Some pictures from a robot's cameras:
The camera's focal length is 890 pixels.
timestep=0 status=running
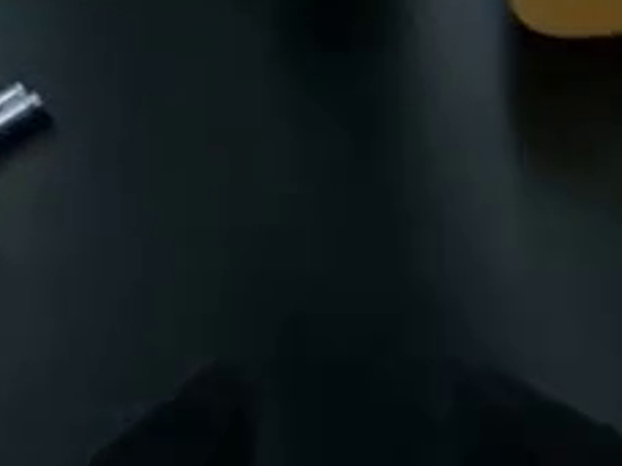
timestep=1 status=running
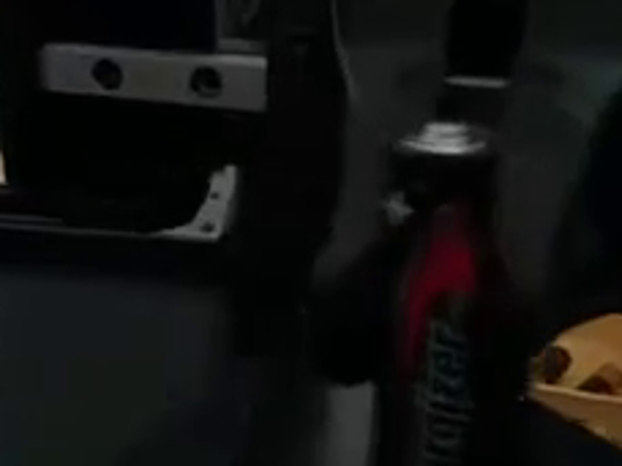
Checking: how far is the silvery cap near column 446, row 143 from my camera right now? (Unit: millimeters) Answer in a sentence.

It's 98 mm away.

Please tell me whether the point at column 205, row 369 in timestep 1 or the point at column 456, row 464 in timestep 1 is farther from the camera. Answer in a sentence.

It would be the point at column 205, row 369 in timestep 1.

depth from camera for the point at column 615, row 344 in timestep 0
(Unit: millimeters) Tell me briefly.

234 mm from the camera.

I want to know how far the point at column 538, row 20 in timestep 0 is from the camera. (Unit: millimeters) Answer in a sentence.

That's 307 mm.

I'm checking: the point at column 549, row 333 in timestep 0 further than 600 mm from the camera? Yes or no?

no

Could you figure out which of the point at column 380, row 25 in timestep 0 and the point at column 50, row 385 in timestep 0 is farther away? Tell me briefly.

The point at column 380, row 25 in timestep 0, by depth.

